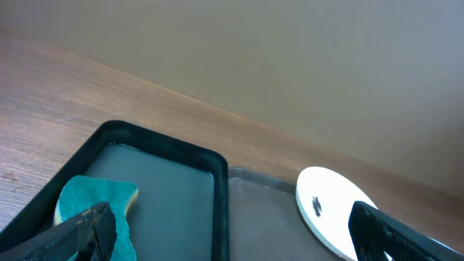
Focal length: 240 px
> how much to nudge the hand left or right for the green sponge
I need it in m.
Left 0.146 m
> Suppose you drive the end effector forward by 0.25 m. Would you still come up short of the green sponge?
No
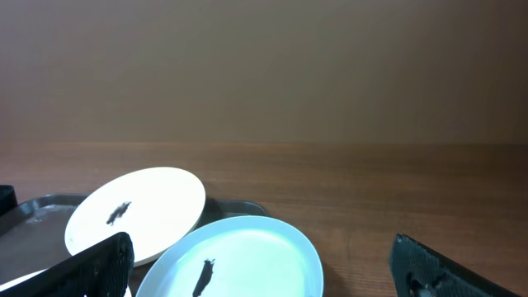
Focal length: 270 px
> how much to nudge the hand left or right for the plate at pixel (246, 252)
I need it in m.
Left 0.019 m
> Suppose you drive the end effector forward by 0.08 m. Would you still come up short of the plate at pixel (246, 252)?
Yes
